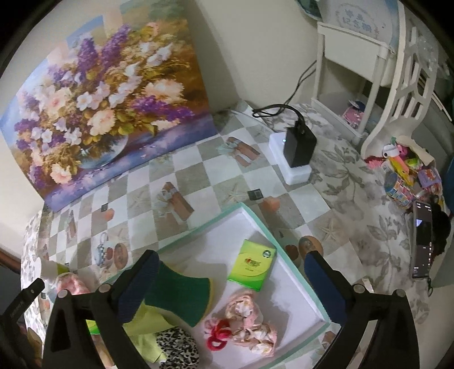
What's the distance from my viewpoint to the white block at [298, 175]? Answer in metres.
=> 0.287
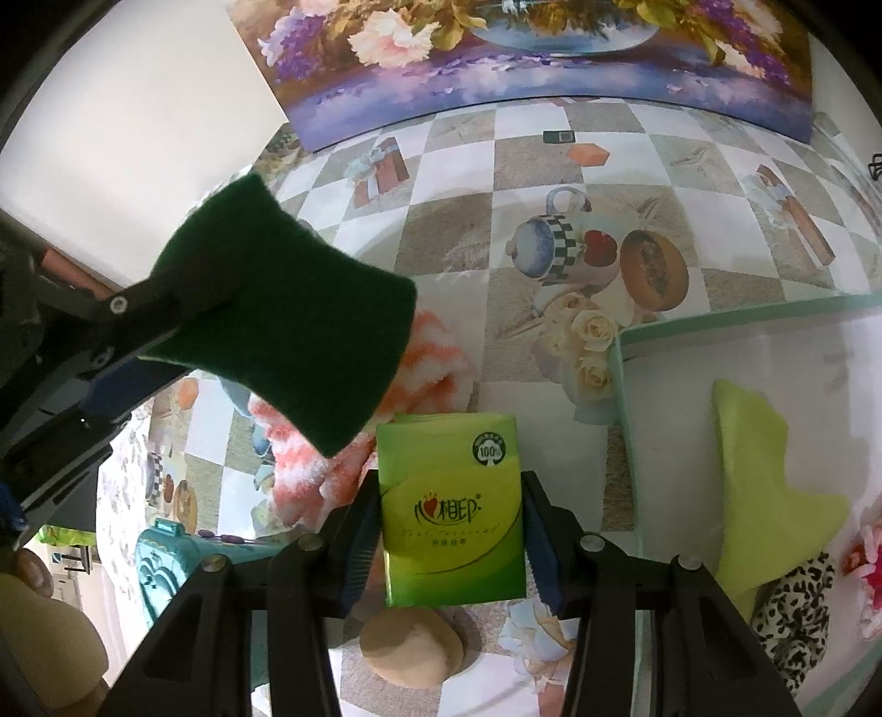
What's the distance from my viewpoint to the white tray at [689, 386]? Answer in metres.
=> 0.123
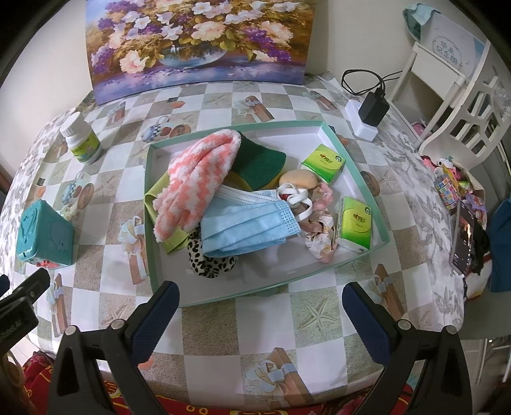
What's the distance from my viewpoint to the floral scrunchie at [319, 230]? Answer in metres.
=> 0.217
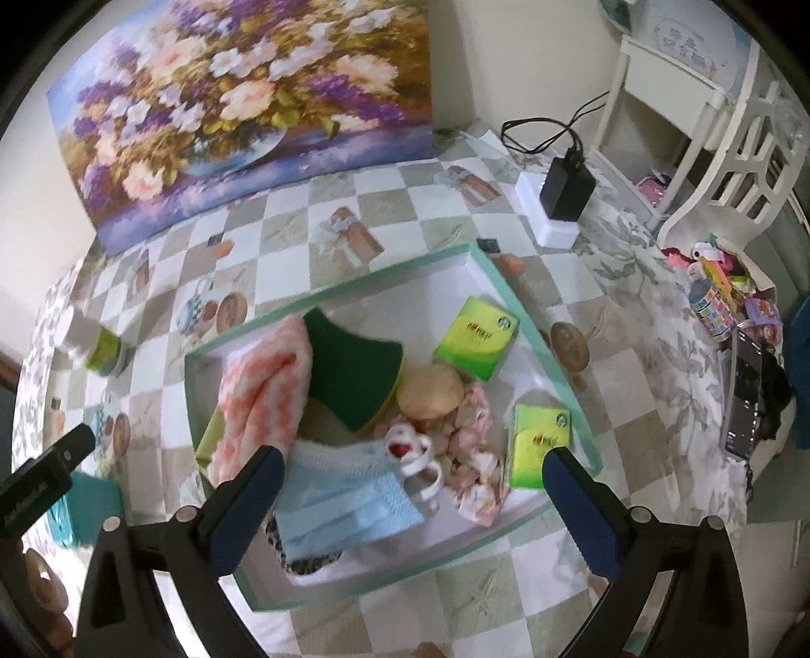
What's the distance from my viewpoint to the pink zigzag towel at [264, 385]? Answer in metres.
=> 0.183
